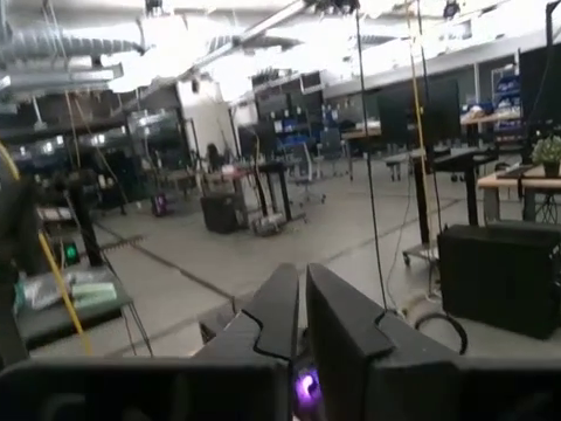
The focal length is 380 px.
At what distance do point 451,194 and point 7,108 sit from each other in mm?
5891

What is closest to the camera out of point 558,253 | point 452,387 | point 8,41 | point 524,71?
point 452,387

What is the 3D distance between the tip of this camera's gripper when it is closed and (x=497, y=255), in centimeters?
244.2

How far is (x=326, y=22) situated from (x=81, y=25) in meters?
3.127

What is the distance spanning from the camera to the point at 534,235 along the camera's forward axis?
7.181ft

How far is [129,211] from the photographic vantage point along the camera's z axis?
237.89 inches

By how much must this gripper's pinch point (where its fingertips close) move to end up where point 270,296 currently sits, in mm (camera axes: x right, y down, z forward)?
(-9, -1, -27)

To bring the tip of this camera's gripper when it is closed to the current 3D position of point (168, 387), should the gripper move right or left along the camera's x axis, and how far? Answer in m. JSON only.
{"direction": "left", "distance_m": 0.018}

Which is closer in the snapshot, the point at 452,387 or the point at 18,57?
the point at 452,387

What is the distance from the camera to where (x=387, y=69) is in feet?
17.874

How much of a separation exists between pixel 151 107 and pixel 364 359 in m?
6.175

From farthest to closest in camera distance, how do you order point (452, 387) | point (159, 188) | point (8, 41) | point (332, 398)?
point (159, 188)
point (8, 41)
point (332, 398)
point (452, 387)

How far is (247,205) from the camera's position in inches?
216.82

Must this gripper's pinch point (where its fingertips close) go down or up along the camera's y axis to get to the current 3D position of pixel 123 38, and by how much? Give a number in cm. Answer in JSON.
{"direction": "up", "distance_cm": 192.7}

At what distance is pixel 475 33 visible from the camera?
4.990 meters

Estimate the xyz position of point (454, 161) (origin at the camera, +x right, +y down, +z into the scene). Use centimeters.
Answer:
(126.7, -35.4, 281.0)

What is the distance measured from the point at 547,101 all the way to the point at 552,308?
5.944ft

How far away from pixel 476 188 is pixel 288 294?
3251mm

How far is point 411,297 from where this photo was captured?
2809mm

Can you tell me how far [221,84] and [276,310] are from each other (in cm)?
590.5

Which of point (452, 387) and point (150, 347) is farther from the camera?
point (150, 347)

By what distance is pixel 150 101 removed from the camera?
5.675 m

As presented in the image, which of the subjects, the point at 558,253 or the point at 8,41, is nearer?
the point at 558,253

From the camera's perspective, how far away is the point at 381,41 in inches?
211.83

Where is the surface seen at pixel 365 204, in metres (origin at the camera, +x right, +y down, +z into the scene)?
(1.204, -0.090, 5.471)

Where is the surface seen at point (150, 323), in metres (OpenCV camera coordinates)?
(-1.071, 0.926, 3.071)

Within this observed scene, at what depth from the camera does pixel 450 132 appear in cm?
266.8
